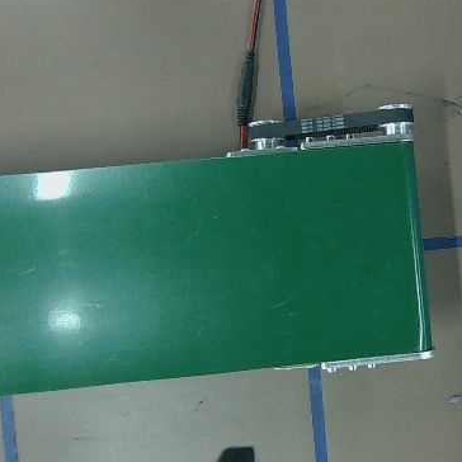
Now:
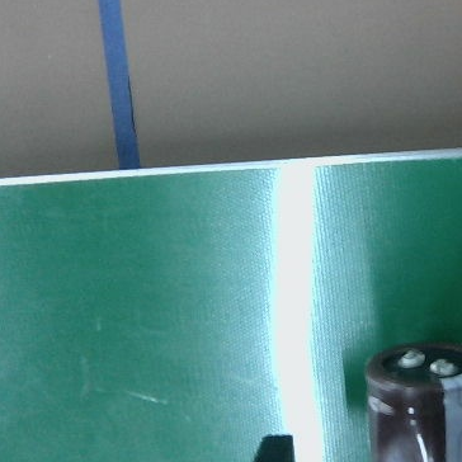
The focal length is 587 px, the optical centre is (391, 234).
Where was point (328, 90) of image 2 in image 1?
[97, 150]
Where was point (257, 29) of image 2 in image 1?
[60, 122]
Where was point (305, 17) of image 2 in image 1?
[85, 116]
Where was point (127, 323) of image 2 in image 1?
out of view
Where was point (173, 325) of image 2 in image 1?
[19, 244]
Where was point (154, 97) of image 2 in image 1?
[0, 153]
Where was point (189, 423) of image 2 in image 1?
[26, 289]
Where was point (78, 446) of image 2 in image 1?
out of view
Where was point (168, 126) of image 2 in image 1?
[8, 168]
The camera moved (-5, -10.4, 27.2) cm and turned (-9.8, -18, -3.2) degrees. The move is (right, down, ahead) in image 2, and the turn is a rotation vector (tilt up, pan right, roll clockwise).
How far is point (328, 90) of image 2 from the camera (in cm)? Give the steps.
Match in image 1: (97, 150)
Lens distortion: small
With the camera's turn undone = (97, 150) rotated by (9.8, 18, 3.2) degrees = (303, 46)
Parallax in y = 46 - 90 = -44 px
Pixels from centre = 46 - 234 = -188 px
Depth = (focal length × move down - pixels from centre × move ahead) / parallax = (587 × (-10.4) - (-188) × 27.2) / (-44) = (-6104.8 - (-5113.6)) / (-44) = -991.2 / (-44) = 22.5 cm
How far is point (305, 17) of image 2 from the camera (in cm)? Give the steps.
Match in image 1: (85, 116)
Lens distortion: small
With the camera's turn undone = (85, 116) rotated by (9.8, 18, 3.2) degrees = (293, 13)
Parallax in x = 293 - 305 = -12 px
Pixels from centre = 293 - 391 = -98 px
Depth = (focal length × move right - pixels from centre × move ahead) / parallax = (587 × (-5) - (-98) × 27.2) / (-12) = (-2935 - (-2665.6)) / (-12) = -269.4 / (-12) = 22.4 cm
